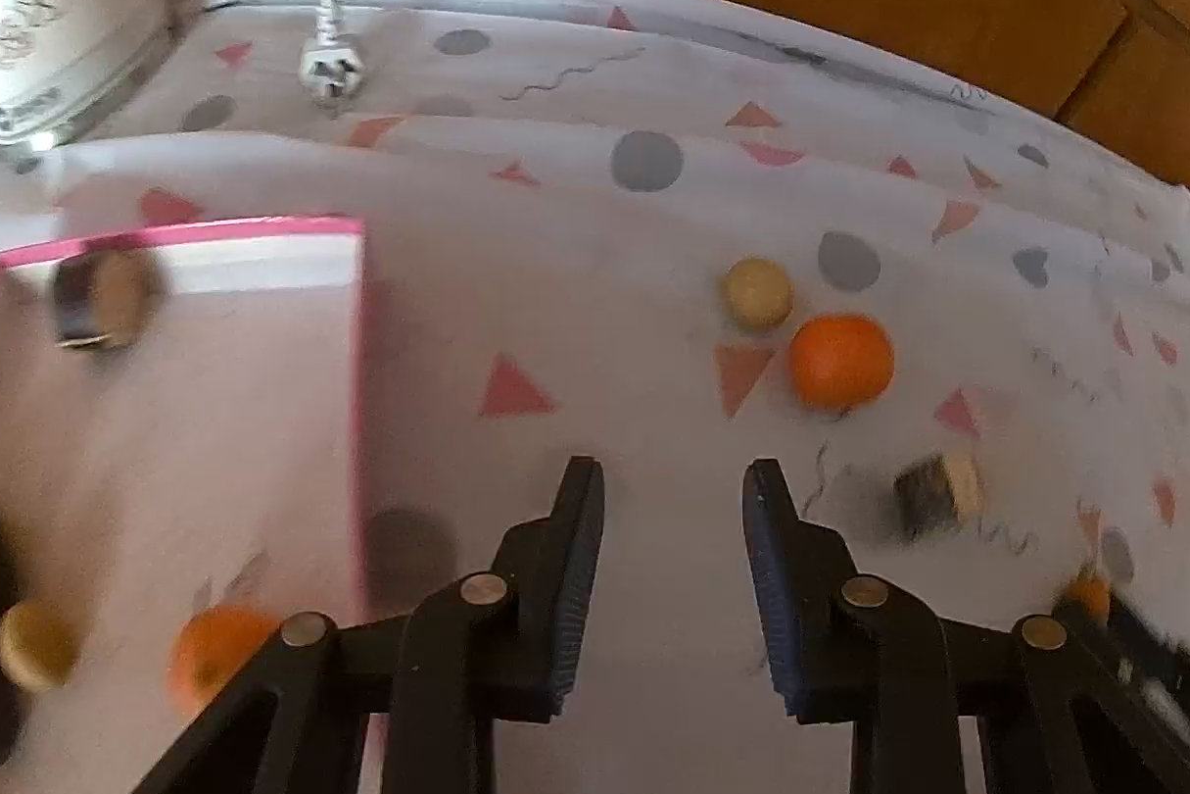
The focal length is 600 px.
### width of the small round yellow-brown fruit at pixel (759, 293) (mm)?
26

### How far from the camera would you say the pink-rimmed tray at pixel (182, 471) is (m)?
0.137

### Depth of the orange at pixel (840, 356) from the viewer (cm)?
20.1

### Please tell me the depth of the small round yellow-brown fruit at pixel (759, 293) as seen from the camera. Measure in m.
0.226

